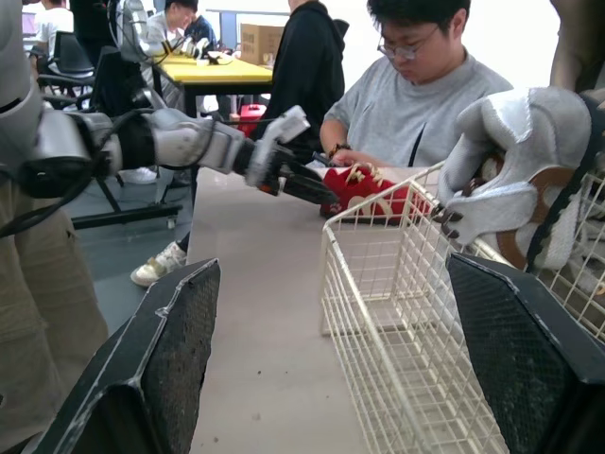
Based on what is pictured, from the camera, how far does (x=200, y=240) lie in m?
0.445

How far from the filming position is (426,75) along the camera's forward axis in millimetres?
881

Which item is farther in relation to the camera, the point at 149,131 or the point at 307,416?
the point at 149,131

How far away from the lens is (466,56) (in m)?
0.874

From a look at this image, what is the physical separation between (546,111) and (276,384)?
0.239 m

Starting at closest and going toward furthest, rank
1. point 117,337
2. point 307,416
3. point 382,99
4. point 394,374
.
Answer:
point 117,337
point 394,374
point 307,416
point 382,99

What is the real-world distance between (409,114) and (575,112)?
80.3 cm

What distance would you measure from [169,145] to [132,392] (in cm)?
40.8

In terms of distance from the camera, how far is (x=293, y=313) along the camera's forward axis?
1.123 feet

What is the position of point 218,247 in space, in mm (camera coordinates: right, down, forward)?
(-95, 19, 435)

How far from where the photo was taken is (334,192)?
498 mm

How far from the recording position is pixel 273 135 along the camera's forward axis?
18.85 inches

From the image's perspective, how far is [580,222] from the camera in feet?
0.665

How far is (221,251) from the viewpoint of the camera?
0.428m

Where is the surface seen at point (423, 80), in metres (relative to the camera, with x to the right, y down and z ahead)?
(0.296, -0.363, 0.896)

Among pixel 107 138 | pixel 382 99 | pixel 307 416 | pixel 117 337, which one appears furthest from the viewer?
pixel 382 99

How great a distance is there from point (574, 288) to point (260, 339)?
22.4 centimetres

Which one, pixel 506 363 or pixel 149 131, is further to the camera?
pixel 149 131

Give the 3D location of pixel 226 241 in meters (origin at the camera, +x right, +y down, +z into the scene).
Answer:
(-0.089, 0.013, 0.447)

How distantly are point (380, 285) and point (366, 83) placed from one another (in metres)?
0.813

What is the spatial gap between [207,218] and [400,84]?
68.9 centimetres

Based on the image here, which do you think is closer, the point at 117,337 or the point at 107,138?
the point at 117,337

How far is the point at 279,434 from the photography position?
24.1cm
